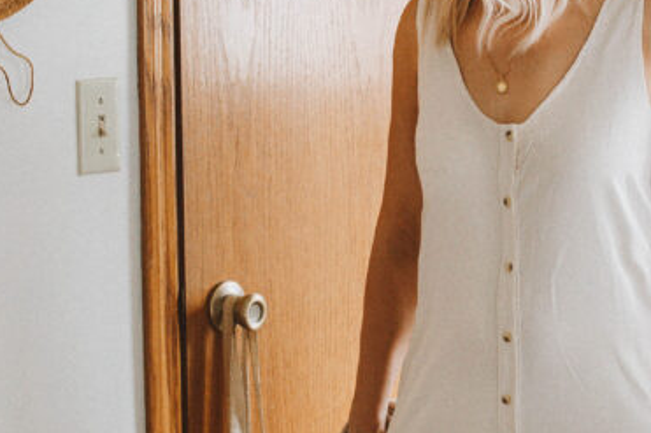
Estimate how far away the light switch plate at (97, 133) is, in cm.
198.2
